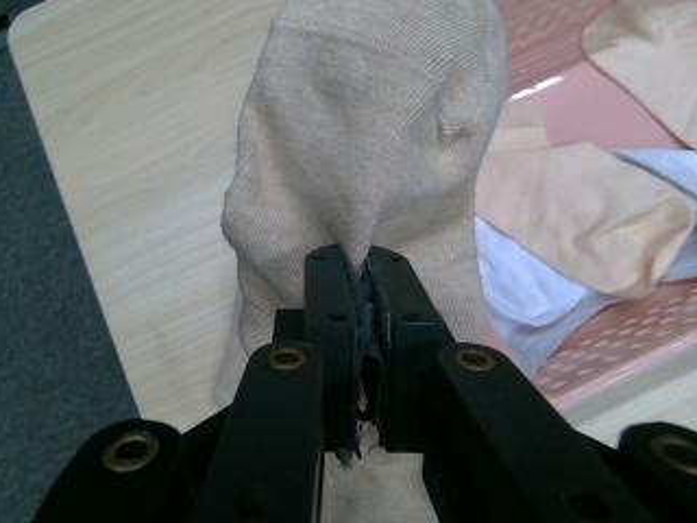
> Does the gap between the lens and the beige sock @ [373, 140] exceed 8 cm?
Yes
